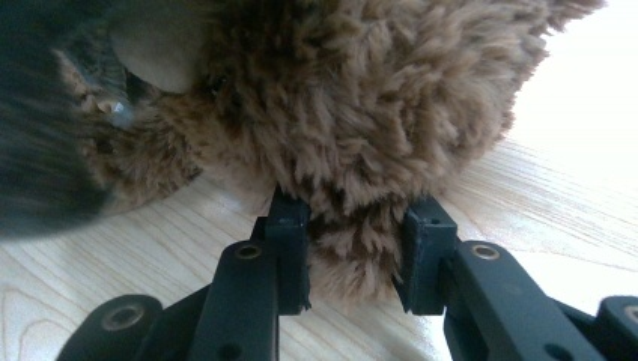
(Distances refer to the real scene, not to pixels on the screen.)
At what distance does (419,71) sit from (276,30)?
0.102ft

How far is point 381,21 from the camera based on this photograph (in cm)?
6.6

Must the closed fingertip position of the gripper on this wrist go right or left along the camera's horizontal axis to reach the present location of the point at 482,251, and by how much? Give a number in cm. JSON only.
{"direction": "right", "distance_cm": 2.7}

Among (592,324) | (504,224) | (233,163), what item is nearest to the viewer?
(592,324)

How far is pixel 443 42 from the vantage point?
0.222ft

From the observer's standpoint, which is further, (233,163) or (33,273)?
(33,273)

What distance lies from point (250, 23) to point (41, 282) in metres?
0.16

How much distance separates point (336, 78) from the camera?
0.07 meters

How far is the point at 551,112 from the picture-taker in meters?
0.14

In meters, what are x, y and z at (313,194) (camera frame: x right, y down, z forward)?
(-0.001, 0.004, 0.080)

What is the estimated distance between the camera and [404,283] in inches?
3.15

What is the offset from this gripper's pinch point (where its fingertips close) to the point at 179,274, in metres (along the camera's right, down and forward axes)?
(-0.066, 0.032, 0.021)

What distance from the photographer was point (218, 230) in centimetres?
14.2

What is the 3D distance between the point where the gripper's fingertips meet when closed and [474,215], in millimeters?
51

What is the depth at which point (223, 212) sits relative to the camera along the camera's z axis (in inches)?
5.80

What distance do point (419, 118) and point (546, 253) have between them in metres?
0.08

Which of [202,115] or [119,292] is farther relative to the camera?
[119,292]

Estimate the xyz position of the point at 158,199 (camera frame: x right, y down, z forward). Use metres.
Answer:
(-0.078, 0.009, 0.159)

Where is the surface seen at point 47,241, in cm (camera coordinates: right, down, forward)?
(-13.3, 3.0, 16.0)

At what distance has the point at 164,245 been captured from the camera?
144mm

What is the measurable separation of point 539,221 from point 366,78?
0.299 feet

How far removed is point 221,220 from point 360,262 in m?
0.08

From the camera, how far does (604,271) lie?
0.10 meters

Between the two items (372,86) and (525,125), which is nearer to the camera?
(372,86)

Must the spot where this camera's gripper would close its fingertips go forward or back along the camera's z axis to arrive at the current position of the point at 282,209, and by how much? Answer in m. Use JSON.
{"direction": "back", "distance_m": 0.035}

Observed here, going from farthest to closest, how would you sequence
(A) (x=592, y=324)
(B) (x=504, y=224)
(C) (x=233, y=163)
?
(B) (x=504, y=224) > (C) (x=233, y=163) > (A) (x=592, y=324)
